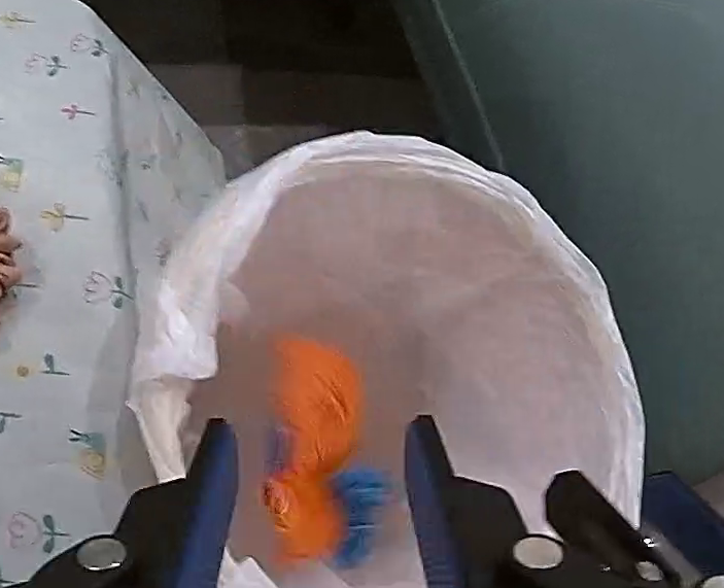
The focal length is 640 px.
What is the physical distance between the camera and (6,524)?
0.21m

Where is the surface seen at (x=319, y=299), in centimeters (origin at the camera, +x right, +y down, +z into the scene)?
(-2.8, 0.3, 42.2)

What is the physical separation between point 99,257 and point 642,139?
50.9cm

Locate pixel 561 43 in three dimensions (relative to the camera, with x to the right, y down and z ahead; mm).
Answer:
(206, -251, 587)

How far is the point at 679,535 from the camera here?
18.5 cm

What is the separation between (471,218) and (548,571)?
0.29 m

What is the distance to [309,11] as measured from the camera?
1024 millimetres

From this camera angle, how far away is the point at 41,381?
9.24 inches

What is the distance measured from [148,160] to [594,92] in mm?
425

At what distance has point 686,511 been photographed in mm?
185

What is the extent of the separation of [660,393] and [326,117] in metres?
0.66

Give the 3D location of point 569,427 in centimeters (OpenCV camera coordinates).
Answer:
(12.0, 7.7, 34.7)

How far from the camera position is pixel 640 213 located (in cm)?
53.5

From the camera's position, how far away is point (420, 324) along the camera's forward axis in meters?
0.43

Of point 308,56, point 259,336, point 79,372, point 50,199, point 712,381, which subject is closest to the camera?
point 79,372

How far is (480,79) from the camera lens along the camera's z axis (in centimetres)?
63.1

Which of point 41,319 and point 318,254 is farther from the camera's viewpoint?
point 318,254

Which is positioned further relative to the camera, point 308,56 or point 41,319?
point 308,56

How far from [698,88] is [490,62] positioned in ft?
0.86

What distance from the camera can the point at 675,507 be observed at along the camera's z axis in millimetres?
189

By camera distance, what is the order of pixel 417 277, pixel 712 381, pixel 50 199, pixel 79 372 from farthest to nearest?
1. pixel 712 381
2. pixel 417 277
3. pixel 50 199
4. pixel 79 372

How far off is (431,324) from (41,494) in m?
0.28
